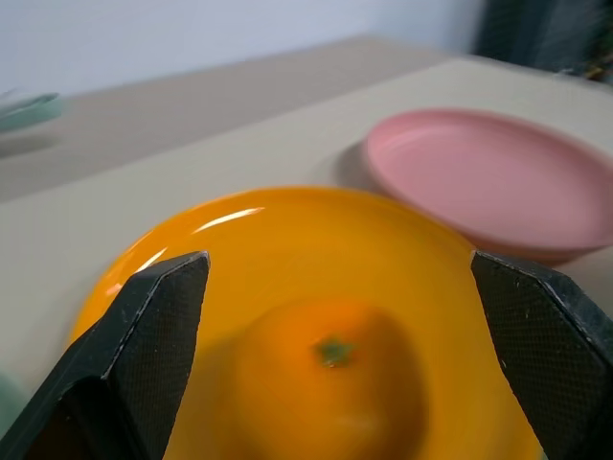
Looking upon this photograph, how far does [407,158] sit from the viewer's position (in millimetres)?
312

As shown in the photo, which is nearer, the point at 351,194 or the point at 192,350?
the point at 192,350

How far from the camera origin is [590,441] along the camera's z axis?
0.197 feet

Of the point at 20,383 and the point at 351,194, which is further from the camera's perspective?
the point at 351,194

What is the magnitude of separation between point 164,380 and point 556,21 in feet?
3.743

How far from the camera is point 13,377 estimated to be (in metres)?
0.152

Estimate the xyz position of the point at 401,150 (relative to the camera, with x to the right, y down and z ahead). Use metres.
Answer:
(0.081, -0.068, 0.319)

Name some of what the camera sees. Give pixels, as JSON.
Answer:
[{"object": "pink plate", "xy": [489, 182]}]

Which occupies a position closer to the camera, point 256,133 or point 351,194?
point 351,194

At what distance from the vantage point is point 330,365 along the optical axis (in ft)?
0.434

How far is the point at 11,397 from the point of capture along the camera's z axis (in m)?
0.139

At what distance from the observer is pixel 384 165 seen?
29.6cm

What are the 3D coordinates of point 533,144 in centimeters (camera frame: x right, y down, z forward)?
(19.9, -7.7, 32.9)

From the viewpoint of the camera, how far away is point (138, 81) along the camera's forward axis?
0.460 m

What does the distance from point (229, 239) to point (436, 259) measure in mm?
117

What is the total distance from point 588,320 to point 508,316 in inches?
0.81

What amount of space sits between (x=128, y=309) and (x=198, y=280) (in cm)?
2.8

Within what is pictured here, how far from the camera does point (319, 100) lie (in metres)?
0.440
